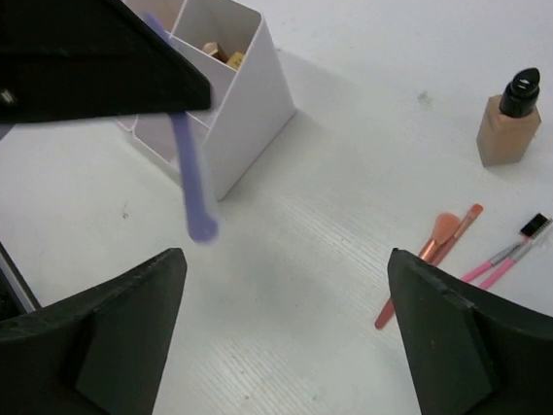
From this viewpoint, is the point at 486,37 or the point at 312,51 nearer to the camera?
the point at 486,37

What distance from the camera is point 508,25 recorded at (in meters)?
0.388

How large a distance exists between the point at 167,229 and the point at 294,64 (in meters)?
0.244

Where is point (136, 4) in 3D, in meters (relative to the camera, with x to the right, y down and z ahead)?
(-0.153, -0.223, 0.417)

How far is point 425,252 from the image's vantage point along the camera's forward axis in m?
0.323

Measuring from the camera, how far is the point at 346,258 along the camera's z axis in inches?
13.81

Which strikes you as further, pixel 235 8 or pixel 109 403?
pixel 235 8

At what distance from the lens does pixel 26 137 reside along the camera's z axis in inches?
22.07

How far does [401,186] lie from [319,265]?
4.27 inches

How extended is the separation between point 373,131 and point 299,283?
17.1 cm

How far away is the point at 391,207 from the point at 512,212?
0.101 metres

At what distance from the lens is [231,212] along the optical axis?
1.333 feet

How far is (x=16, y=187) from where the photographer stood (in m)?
0.526

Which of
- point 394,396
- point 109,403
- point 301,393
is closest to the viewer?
point 109,403

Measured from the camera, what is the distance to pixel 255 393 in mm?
330

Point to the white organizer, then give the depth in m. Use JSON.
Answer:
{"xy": [249, 108], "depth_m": 0.359}

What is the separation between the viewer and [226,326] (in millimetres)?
361

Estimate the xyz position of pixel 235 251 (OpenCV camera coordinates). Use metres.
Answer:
(-0.041, 0.044, 0.388)
